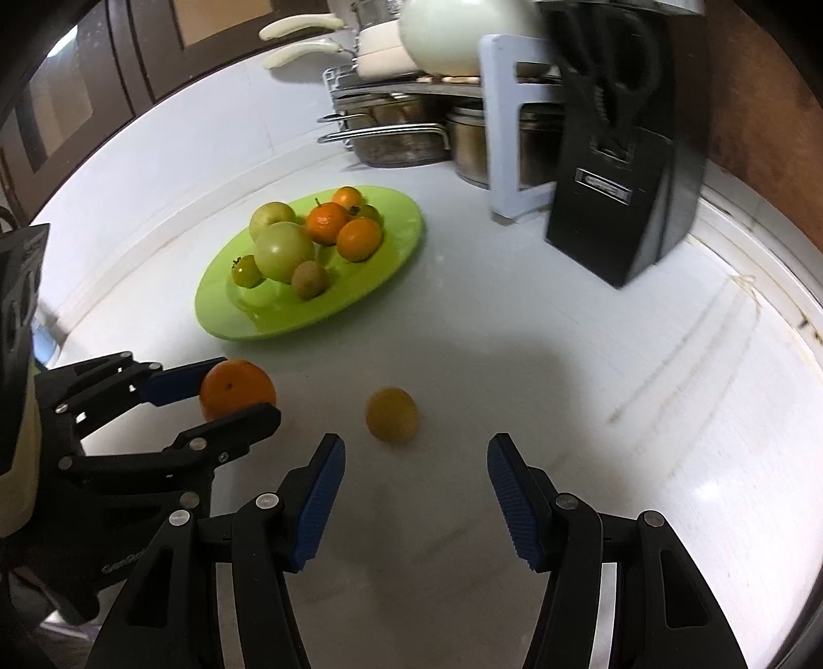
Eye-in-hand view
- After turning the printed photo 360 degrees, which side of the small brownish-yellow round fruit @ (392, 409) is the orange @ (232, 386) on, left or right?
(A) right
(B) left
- B
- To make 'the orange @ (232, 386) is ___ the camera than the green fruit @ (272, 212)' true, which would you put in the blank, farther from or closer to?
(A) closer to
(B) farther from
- A
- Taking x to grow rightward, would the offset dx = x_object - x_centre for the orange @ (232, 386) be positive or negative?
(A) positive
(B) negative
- B
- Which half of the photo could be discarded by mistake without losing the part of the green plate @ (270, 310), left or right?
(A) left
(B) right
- B
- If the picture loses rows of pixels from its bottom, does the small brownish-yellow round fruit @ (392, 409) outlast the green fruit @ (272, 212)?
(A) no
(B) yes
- A
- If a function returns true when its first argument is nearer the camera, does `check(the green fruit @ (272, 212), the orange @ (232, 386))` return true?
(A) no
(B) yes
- A
